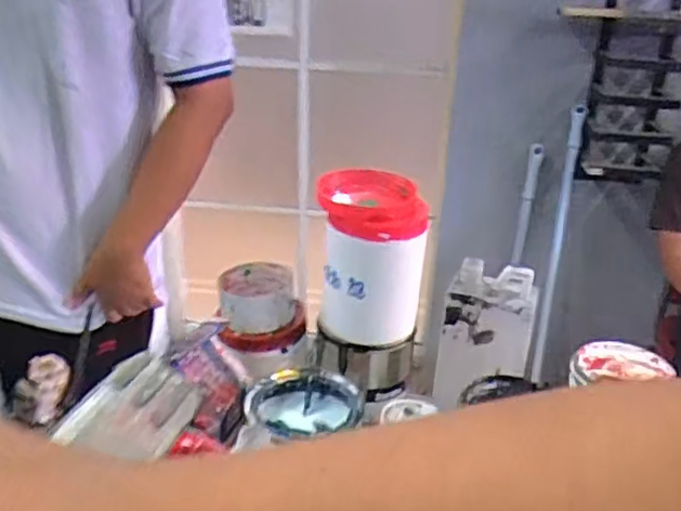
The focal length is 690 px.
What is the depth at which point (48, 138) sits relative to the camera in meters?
0.976

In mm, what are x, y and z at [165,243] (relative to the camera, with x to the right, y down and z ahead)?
(-571, -41, 2255)

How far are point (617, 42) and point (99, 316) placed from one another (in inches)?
53.94

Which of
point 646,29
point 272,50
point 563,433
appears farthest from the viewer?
point 272,50

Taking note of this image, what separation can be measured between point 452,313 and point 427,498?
1.812 feet

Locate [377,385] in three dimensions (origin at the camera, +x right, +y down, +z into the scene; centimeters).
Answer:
(4.0, 14.3, 75.7)

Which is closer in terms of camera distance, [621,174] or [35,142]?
[35,142]

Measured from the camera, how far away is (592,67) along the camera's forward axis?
1720 millimetres

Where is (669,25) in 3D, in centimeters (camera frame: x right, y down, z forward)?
(78.8, -55.1, 166.0)

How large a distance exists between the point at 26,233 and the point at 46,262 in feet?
0.171

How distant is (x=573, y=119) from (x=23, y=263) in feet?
4.814

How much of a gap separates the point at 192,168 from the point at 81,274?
0.247 meters

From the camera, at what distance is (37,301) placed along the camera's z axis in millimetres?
1066

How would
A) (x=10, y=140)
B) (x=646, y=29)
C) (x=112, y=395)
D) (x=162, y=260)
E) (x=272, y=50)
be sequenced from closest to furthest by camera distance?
(x=112, y=395)
(x=10, y=140)
(x=646, y=29)
(x=272, y=50)
(x=162, y=260)

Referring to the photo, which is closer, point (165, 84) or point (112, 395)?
point (112, 395)

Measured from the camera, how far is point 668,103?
68.96 inches

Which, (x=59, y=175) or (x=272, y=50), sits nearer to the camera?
(x=59, y=175)

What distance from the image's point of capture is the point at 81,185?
101.4cm

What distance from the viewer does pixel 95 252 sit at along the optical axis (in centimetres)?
104.3

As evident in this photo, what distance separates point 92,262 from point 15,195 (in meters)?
0.143

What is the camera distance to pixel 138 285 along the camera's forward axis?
105.8cm

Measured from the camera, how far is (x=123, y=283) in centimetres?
105.9

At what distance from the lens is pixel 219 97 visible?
1044mm
